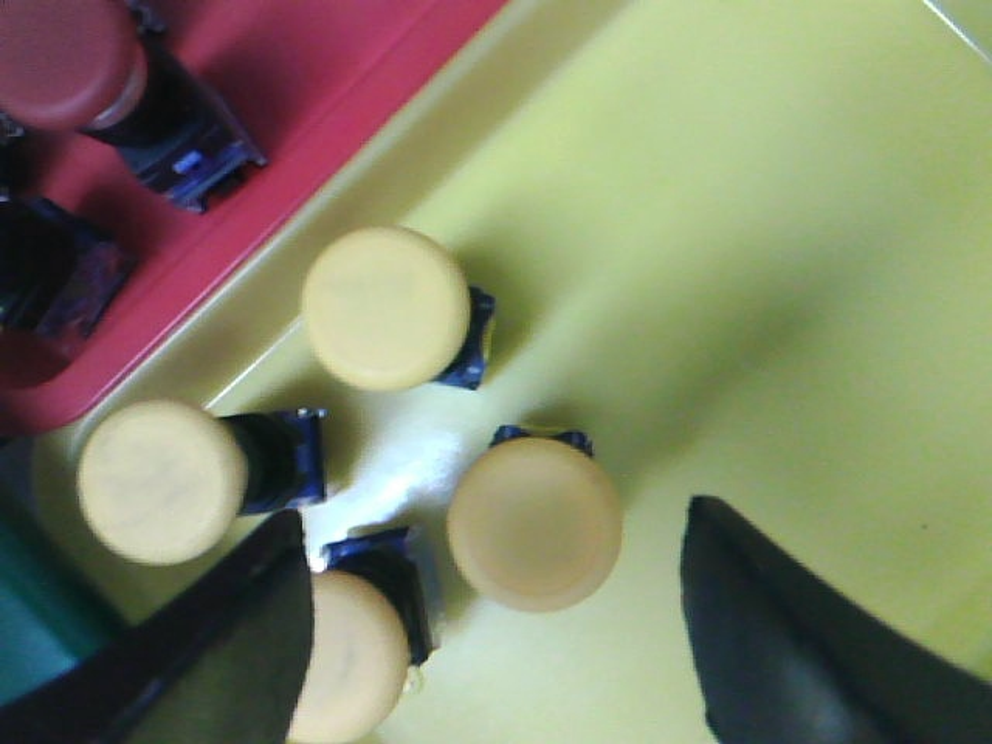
the yellow button at x=388, y=309 - width - 1.5 inches
the yellow tray at x=718, y=205 depth estimate - 9.5 inches
farther from camera (the red tray at x=315, y=73 vs the yellow button at x=388, y=309) - the red tray
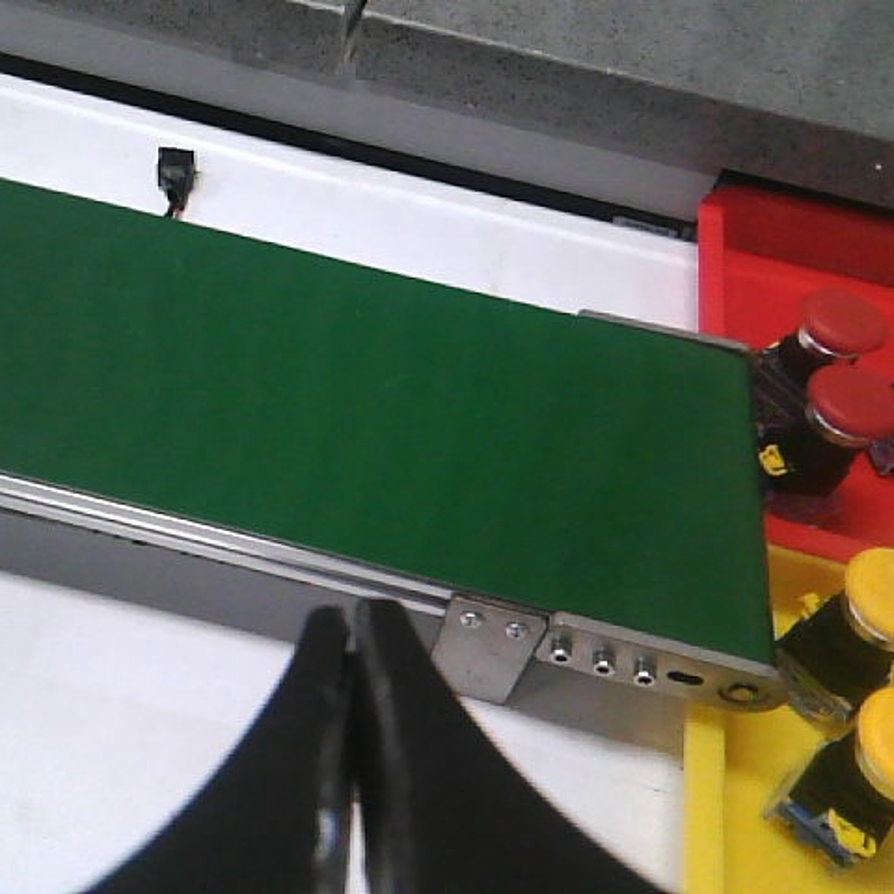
the red button at x=842, y=321 - width - 1.4 inches
the yellow tray at x=738, y=755 depth estimate - 13.9 inches
farther from camera (the red tray at x=772, y=246 vs the red button at x=842, y=321) - the red tray
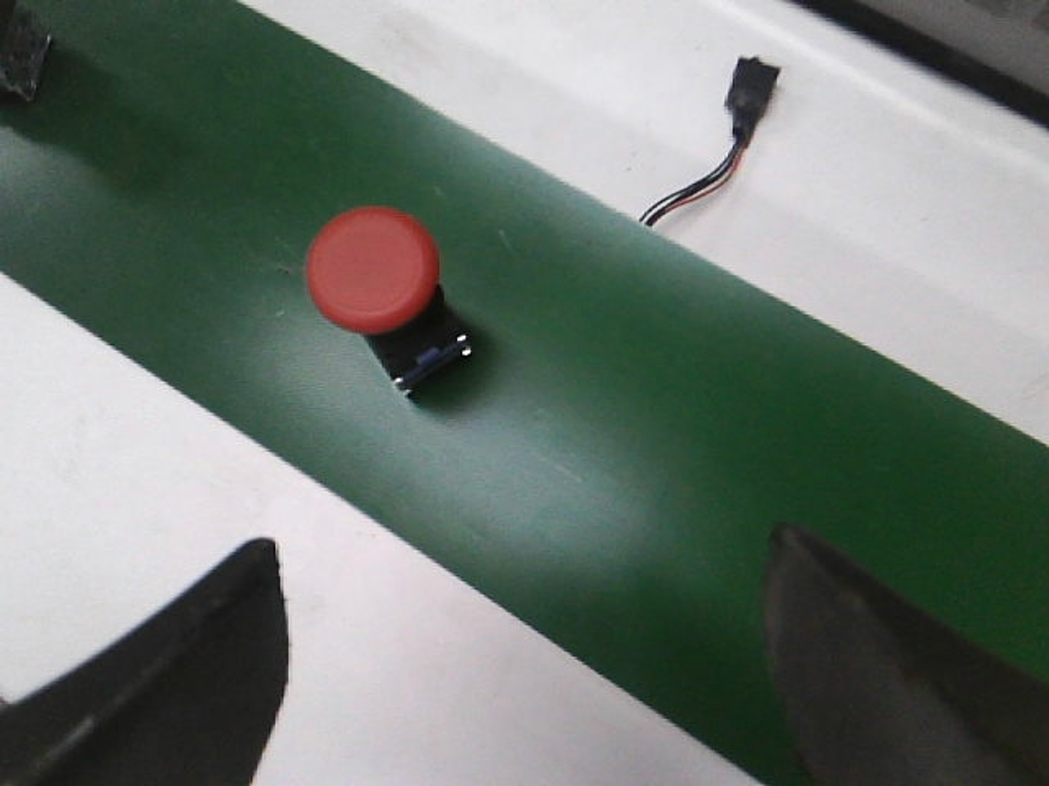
the red button depth estimate - 8.3 inches
